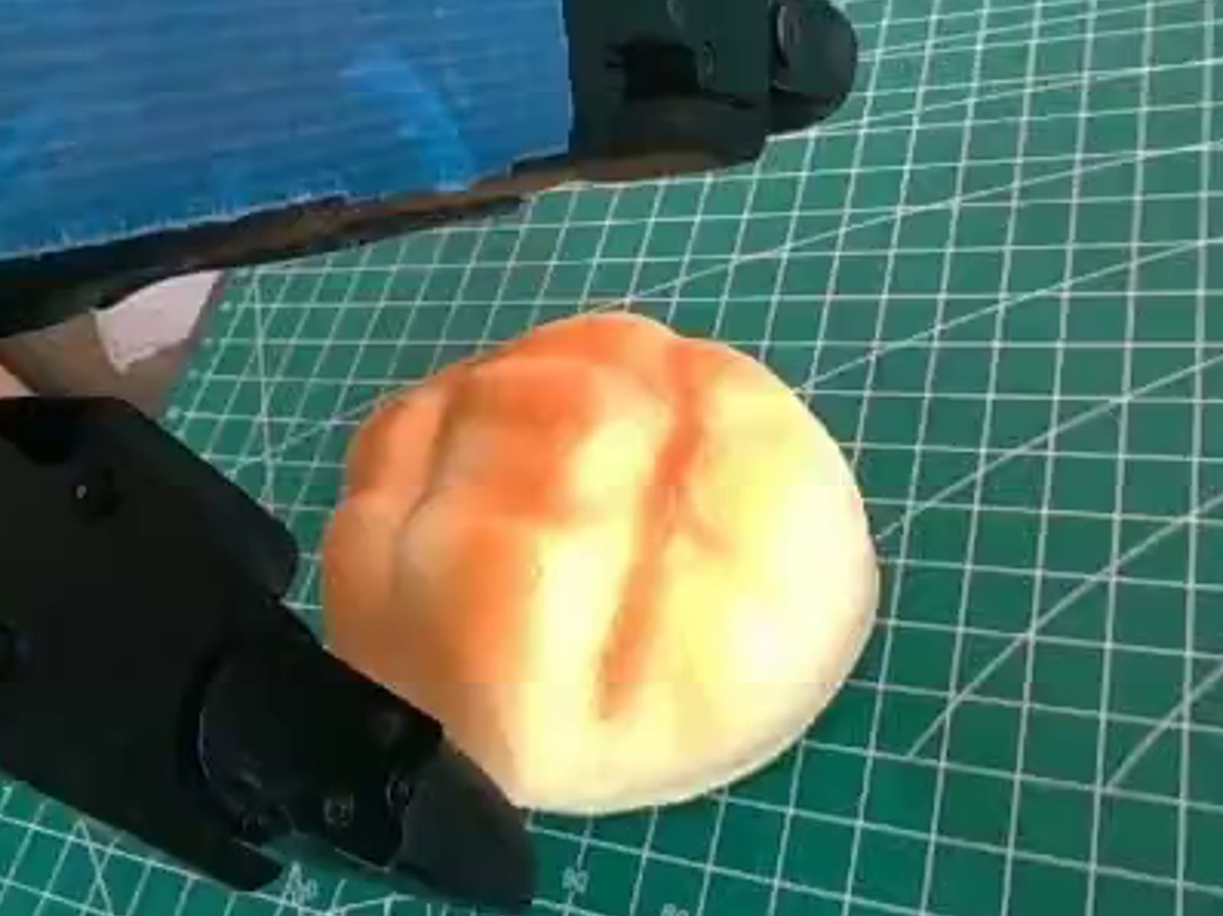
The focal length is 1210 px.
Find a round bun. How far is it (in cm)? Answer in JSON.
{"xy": [603, 557], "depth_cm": 15.0}
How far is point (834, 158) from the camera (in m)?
0.230
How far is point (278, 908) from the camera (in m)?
0.191
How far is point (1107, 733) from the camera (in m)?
0.156
